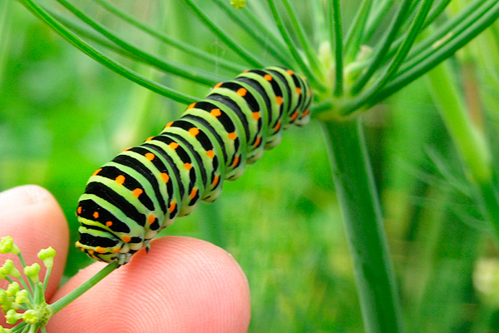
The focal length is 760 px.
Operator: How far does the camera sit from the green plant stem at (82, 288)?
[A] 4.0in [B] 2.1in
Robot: A
